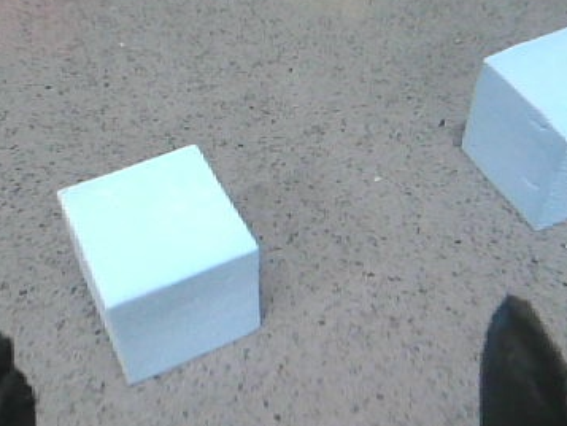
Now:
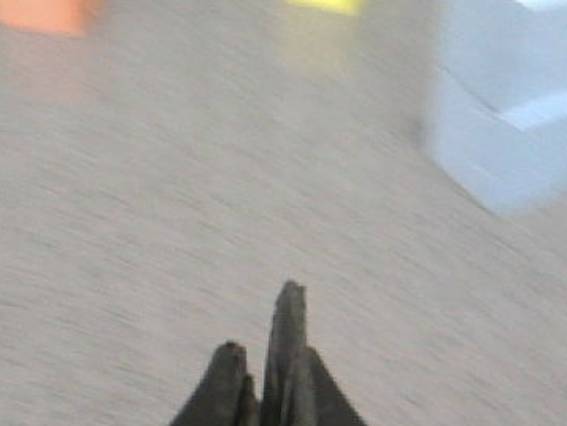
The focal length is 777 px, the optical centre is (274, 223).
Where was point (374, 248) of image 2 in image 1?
[402, 289]
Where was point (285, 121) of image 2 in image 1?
[296, 105]
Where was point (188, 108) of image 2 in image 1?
[181, 89]
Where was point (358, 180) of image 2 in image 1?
[383, 190]
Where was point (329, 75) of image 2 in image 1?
[348, 37]
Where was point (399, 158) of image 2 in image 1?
[432, 157]
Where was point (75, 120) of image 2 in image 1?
[49, 107]
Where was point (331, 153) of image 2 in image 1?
[350, 151]
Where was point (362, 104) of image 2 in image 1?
[388, 78]
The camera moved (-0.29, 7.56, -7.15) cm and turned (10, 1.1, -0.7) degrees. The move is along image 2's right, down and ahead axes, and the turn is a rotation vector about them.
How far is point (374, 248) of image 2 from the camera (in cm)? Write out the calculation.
Match in image 1: (402, 289)
Lens distortion: small
Corrected for the turn = (402, 289) rotated by (-10, -1.1, 0.7) degrees = (389, 430)
Parallax in y = 430 − 248 = 182 px
Pixels from centre = 430 − 223 = 207 px
Depth = (focal length × move down − pixels from centre × move ahead) ÷ parallax = (777 × 7.56 − 207 × (-7.15)) ÷ 182 = (5874.12 − (-1480.05)) ÷ 182 = 7354.17 ÷ 182 = 40.4 cm
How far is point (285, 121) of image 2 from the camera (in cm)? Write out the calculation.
Match in image 1: (296, 105)
Lens distortion: small
Corrected for the turn = (296, 105) rotated by (-10, -1.1, 0.7) degrees = (281, 242)
Parallax in y = 242 − 121 = 121 px
Pixels from centre = 242 − 223 = 19 px
Depth = (focal length × move down − pixels from centre × move ahead) ÷ parallax = (777 × 7.56 − 19 × (-7.15)) ÷ 121 = (5874.12 − (-135.85)) ÷ 121 = 6009.97 ÷ 121 = 49.7 cm
